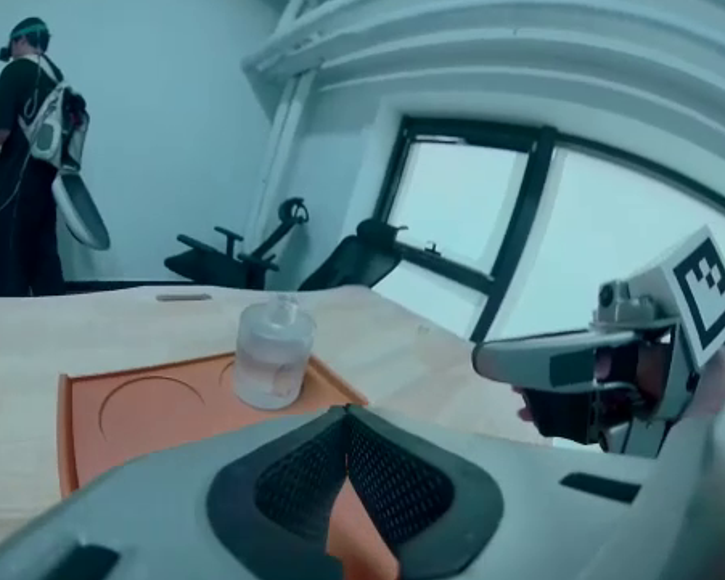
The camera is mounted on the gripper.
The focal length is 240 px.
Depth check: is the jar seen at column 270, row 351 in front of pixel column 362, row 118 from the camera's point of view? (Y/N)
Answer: Y.
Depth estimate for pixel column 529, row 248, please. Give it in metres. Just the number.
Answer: 1.133
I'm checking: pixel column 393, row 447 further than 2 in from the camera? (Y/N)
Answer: Y.
